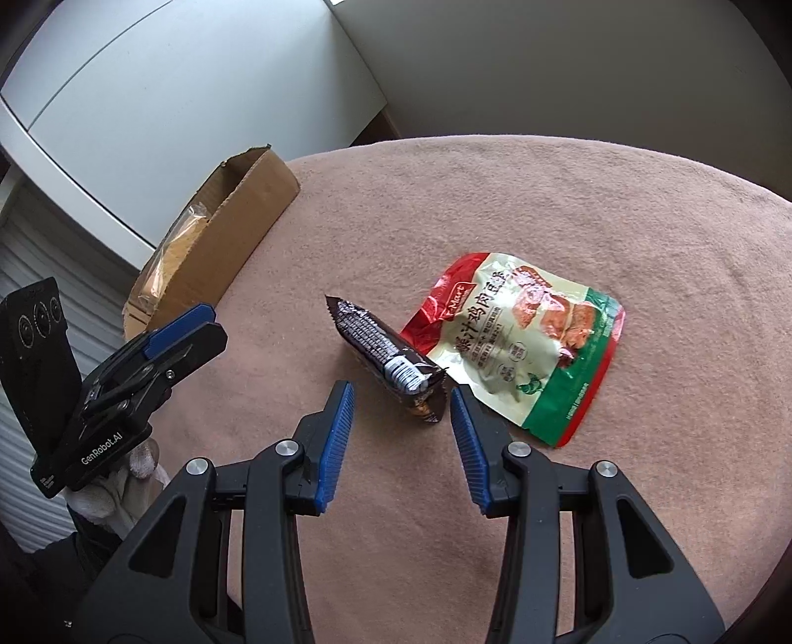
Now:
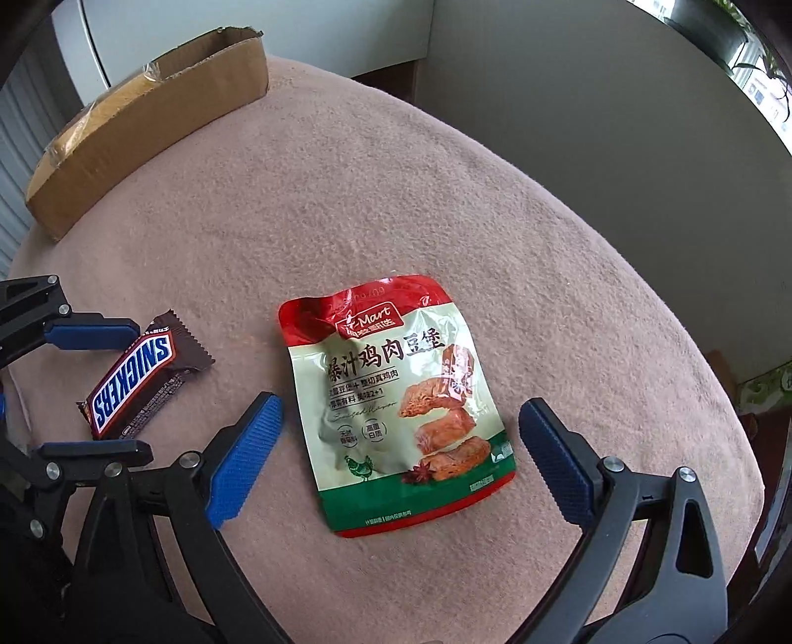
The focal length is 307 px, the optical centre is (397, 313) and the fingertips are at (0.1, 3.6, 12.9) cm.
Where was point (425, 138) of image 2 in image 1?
[439, 152]
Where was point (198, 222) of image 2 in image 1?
[314, 288]
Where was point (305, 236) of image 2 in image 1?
[404, 251]
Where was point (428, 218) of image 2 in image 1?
[477, 196]
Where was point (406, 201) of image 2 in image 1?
[457, 196]
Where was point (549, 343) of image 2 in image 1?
[603, 222]
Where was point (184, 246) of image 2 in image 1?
[312, 309]
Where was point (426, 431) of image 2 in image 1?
[545, 324]
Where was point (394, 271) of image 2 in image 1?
[477, 237]
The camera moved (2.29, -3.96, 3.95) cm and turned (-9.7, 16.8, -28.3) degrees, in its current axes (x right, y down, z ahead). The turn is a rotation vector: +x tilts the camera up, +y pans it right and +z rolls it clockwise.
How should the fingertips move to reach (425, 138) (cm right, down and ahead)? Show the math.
Same point in image 1: (439, 152)
Lens distortion: too large to triangulate
Depth ~ 17.8 cm
Right of the camera ~ 1.9 cm
Down from the camera ~ -11.5 cm
From the fingertips = (right, down, depth) - fingertips = (1.9, -11.5, 17.8) - (0.1, 3.6, 12.9) = (1.8, -15.1, 4.9) cm
Is that point where the fingertips would close? no
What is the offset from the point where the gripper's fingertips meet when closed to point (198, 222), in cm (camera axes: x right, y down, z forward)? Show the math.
Same point in image 1: (314, 288)
Lens distortion: too large to triangulate
Depth ~ 14.5 cm
Right of the camera ~ -11.6 cm
Down from the camera ~ -5.3 cm
From the fingertips = (right, down, depth) - fingertips = (-11.6, -5.3, 14.5) - (0.1, 3.6, 12.9) = (-11.7, -8.9, 1.6) cm
Is that point where the fingertips would close? no
